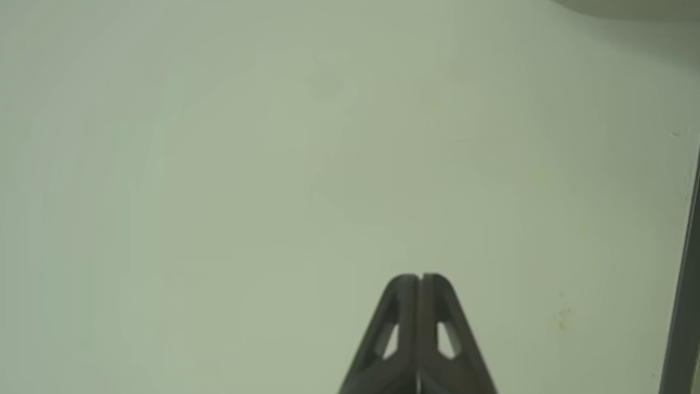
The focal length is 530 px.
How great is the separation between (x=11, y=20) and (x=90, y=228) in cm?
20.5

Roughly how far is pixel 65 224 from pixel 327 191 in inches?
10.82

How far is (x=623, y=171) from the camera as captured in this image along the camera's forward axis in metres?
0.597

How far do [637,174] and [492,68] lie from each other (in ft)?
0.726

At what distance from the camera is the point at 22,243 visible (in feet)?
2.014

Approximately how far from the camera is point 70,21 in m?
0.556

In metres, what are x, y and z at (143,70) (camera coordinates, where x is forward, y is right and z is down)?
(0.570, -0.195, -0.118)

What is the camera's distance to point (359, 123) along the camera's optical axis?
1.914 feet

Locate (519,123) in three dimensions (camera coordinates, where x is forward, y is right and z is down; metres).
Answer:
(0.582, 0.188, -0.082)

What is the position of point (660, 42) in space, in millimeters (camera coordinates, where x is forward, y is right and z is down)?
(555, 337, -171)

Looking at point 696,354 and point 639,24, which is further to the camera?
point 696,354

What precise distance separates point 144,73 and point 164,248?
0.602 ft

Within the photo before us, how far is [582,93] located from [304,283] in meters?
0.384

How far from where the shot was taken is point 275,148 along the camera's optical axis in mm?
592

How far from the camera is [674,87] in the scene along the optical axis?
0.568 meters

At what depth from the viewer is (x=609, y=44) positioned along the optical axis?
556 mm

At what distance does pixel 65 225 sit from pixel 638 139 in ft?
2.099

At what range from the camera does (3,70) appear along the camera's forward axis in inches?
22.33

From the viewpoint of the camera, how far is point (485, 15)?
0.548 m

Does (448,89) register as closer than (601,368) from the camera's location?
Yes
